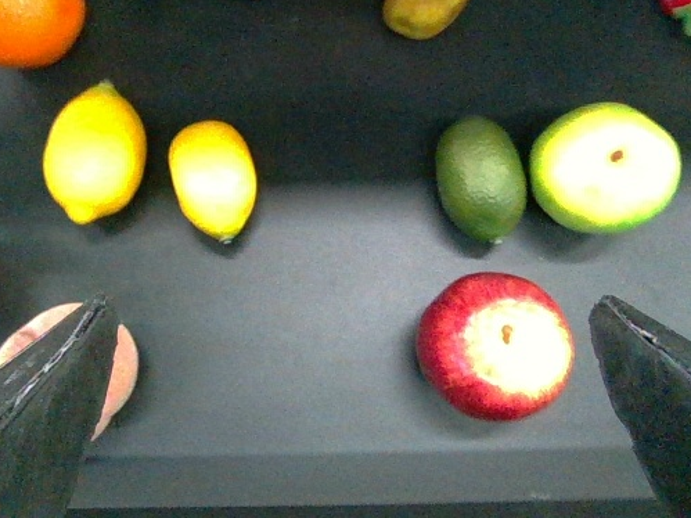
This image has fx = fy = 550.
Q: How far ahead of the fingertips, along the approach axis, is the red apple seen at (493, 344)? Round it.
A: about 5 in
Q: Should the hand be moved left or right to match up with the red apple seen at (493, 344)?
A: right
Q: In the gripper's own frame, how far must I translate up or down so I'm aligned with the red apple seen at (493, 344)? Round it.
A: down: 5 in
